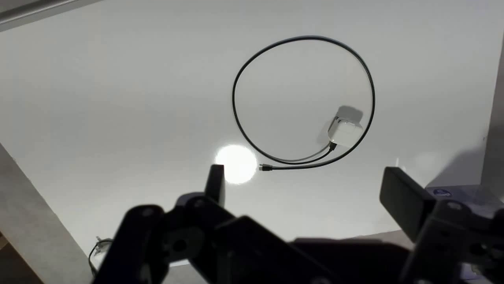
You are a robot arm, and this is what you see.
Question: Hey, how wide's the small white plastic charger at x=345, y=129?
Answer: Roughly 5 cm.

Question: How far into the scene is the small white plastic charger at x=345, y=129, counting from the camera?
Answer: The small white plastic charger at x=345, y=129 sits about 50 cm away.

